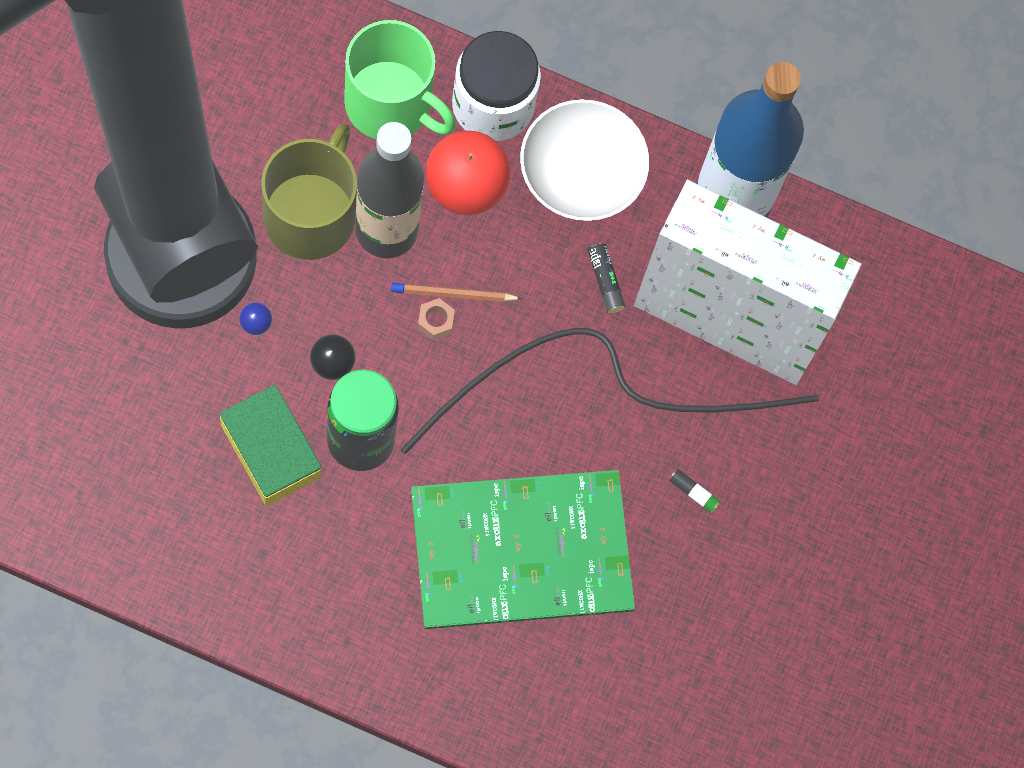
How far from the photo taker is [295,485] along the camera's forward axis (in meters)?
2.490

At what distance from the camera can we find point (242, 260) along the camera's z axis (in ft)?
8.113

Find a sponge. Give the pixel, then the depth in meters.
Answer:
(270, 445), 2.483 meters

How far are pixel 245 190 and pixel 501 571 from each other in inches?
17.46

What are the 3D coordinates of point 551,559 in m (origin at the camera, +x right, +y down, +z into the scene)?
(0.036, 0.161, 2.501)

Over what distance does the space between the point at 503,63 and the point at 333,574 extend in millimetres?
503

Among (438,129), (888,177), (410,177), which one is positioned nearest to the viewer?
(410,177)

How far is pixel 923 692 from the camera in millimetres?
2500

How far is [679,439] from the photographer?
2553 mm

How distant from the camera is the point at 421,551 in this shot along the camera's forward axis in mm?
2495

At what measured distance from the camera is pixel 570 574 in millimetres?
2498

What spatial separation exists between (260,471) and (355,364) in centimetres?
14.9

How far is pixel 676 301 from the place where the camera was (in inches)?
99.39

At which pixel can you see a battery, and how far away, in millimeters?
(606,278), 2575 millimeters

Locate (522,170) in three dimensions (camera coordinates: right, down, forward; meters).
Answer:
(0.010, -0.203, 2.585)

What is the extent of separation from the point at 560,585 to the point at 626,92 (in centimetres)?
122.4

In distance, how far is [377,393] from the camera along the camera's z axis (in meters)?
2.410

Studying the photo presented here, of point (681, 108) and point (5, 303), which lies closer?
point (5, 303)

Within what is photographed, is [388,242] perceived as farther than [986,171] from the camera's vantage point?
No
